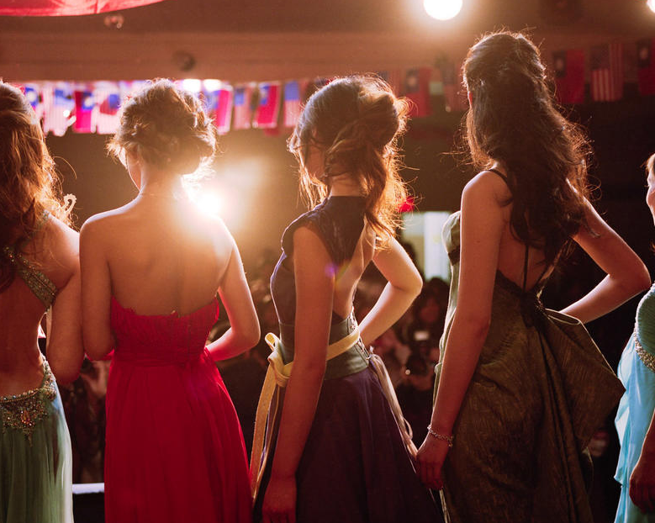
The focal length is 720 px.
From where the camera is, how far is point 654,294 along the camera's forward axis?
79.8 inches

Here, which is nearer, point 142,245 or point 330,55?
point 142,245

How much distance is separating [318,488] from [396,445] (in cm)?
20

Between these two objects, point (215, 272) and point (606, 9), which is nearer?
point (215, 272)

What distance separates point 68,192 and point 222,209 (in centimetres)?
107

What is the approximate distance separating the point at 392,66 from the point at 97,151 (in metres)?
2.10

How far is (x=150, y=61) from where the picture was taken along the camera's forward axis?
4665 mm

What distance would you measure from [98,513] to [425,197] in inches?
121

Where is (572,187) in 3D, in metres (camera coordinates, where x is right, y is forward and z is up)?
(0.56, 1.66, 0.17)

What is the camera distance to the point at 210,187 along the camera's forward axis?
5154mm

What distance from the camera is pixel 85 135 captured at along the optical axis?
194 inches

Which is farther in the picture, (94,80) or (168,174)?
(94,80)

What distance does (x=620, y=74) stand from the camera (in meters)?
4.29

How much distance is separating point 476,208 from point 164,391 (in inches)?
32.8

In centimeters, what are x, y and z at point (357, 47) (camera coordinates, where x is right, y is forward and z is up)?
(20, 476, 142)

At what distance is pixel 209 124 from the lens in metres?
1.84

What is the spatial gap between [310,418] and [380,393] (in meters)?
0.23

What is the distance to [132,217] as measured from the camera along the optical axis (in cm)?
167

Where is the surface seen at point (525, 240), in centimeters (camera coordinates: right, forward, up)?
(43, 157, 5)

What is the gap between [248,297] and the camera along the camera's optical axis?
1.88 metres

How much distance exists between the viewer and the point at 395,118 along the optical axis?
1.67 metres
